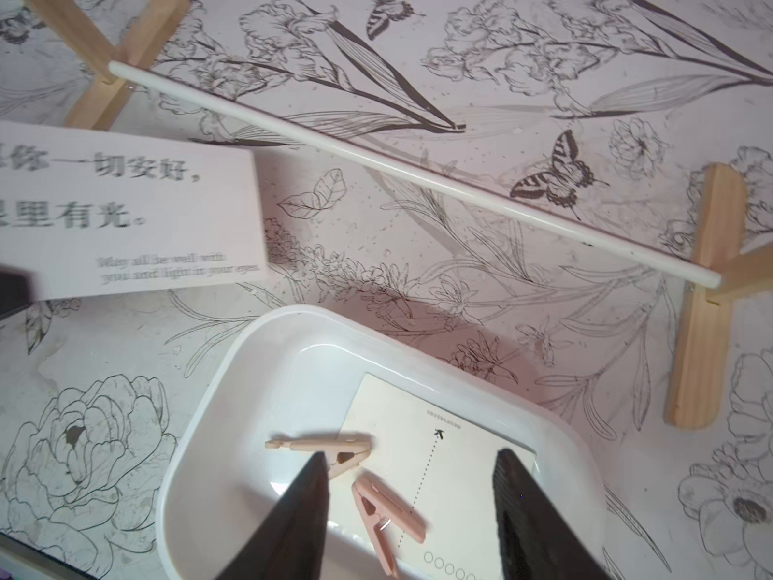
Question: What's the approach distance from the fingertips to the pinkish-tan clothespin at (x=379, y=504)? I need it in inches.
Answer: 3.1 inches

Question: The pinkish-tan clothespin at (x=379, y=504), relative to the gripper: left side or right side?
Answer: left

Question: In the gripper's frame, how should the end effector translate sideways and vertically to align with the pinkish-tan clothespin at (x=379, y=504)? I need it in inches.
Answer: left: 0.9 inches / down: 5.6 inches

